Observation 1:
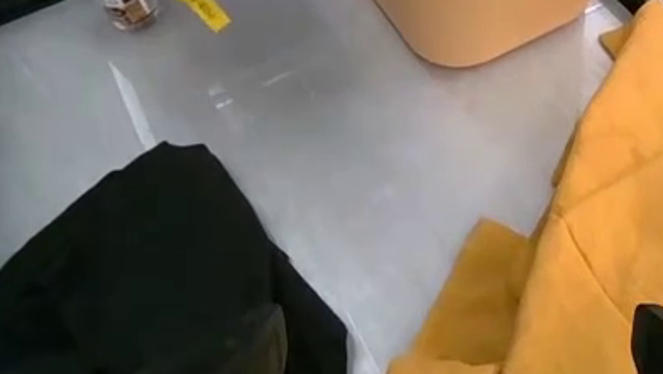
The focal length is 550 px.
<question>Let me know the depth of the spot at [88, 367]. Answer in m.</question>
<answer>0.327 m.</answer>
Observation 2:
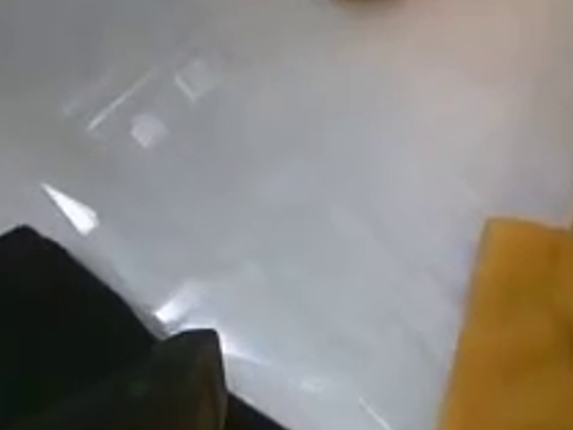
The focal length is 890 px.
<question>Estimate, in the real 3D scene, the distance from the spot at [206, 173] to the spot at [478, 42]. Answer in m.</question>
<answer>0.134 m.</answer>
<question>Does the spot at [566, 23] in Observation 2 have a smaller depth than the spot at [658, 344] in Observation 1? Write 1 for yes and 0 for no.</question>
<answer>0</answer>
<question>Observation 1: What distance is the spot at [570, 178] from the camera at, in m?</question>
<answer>0.311 m.</answer>
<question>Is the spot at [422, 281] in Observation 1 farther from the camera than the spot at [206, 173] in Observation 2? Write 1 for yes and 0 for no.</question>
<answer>0</answer>
